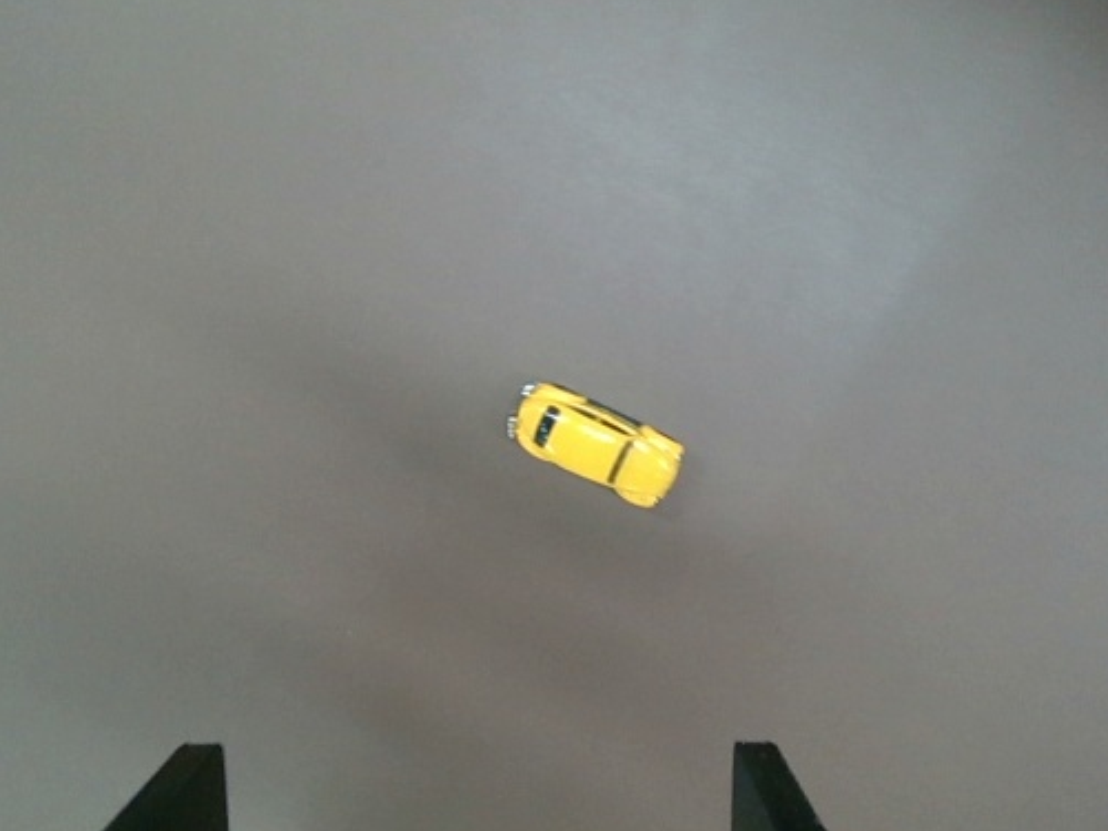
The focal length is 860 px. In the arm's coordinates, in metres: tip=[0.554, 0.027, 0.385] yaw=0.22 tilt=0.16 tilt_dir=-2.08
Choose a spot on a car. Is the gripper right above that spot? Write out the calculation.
Car: pixel (557, 424)
Where the gripper would land: (586, 411)
Error right in the image ≈ -0.018 m
Error up in the image ≈ -0.006 m
Image right, in the arm's axes = (cos(yaw), sin(yaw)) = (cos(0.22), sin(0.22)) = (0.976, 0.218)
Image up, in the arm's axes = (-sin(yaw), cos(yaw)) = (-0.218, 0.976)
Move = error right × image right + error up × image up = -0.018 × (0.976, 0.218) + (-0.006) × (-0.218, 0.976) = (-0.016, -0.010) m
Target = tip + move = (0.554, 0.027) + (-0.016, -0.010) = (0.538, 0.017) m
Length of the move = √((-0.016)² + (-0.010)²) = 0.019 m
Lined up (within 0.02 m)? 0.019 < 0.02, so yes
